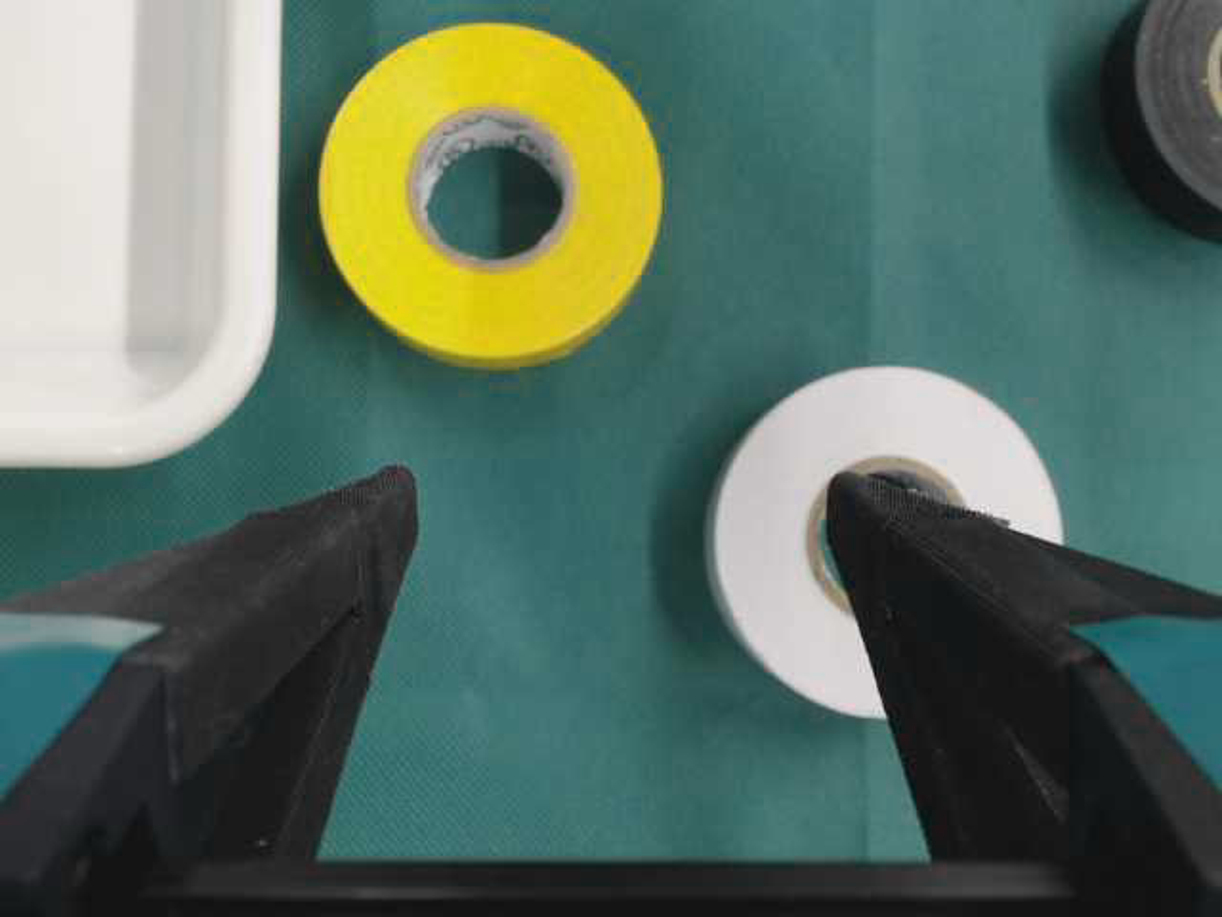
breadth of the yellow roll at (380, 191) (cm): 7.5
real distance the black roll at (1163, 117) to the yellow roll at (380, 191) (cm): 17.4
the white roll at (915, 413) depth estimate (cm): 26.3
